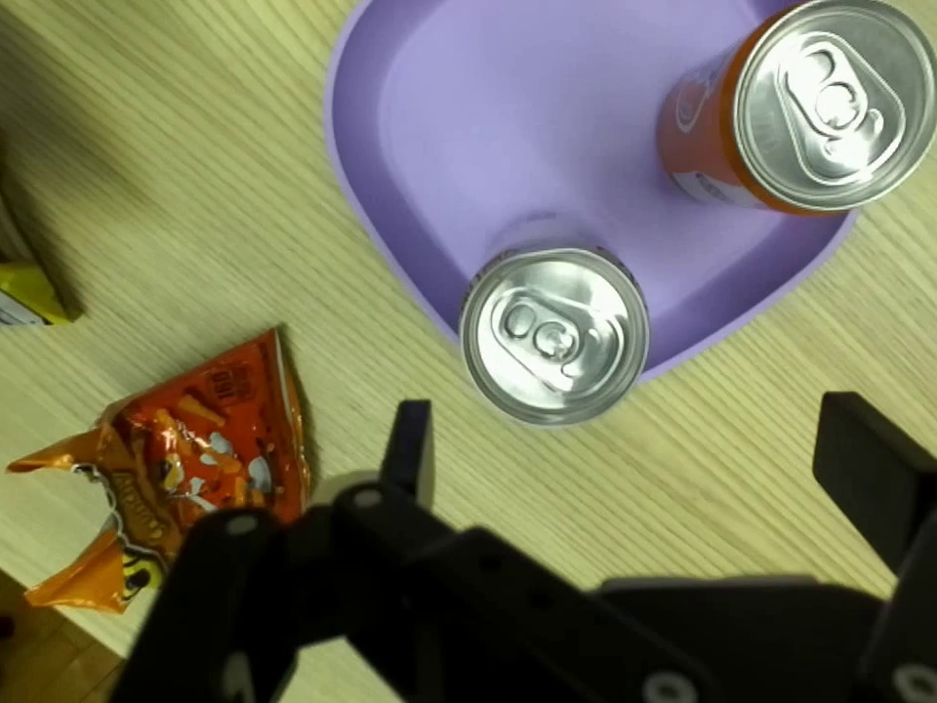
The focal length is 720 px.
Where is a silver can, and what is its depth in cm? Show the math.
Position in the image: (551, 318)
Edge pixels: (460, 333), (648, 338)
Span in the image = sqrt((648 - 460)**2 + (338 - 333)**2) = 188 px
Physical span ~ 5.2 cm
Distance = focal length * physical span / span in the image = 720 * 5.2 / 188 = 19.9 cm
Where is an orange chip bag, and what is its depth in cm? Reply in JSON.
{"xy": [192, 450], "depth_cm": 29.2}
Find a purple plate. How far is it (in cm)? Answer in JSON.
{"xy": [496, 96], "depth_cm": 29.3}
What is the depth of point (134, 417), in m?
0.282
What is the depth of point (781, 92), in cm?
18.2
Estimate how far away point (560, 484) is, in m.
0.333
